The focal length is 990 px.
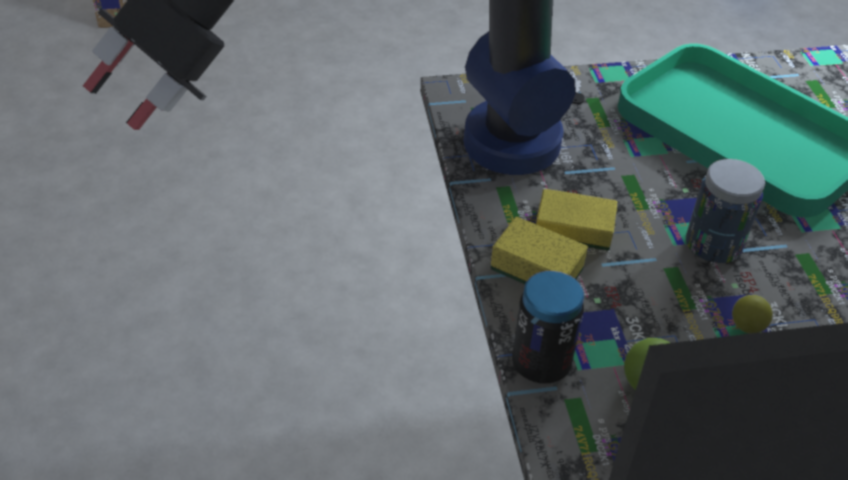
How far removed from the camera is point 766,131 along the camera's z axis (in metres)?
1.35

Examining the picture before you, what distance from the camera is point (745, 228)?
3.724ft

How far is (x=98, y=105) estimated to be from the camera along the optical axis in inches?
96.45

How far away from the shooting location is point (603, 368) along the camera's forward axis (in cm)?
106.2

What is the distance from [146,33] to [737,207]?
2.160 ft

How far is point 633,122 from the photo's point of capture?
53.49 inches

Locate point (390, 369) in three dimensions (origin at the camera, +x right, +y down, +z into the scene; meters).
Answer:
(-0.064, 0.249, 1.900)

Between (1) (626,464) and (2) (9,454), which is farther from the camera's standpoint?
(2) (9,454)

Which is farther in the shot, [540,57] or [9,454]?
[9,454]

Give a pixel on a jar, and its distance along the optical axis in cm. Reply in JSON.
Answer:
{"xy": [725, 210], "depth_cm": 111.3}

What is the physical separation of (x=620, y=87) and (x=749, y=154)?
21.1 centimetres

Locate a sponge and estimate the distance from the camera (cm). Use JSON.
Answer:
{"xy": [578, 217], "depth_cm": 118.0}

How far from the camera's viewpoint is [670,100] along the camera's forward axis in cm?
139.7

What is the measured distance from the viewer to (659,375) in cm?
56.1

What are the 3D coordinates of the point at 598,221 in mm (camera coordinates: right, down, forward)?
(208, -22, 1176)

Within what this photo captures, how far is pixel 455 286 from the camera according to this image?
6.748ft

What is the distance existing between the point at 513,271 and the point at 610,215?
0.14 m

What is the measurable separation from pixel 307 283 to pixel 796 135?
105.3 cm

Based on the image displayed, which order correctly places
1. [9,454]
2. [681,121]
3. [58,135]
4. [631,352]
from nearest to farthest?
[631,352] < [681,121] < [9,454] < [58,135]
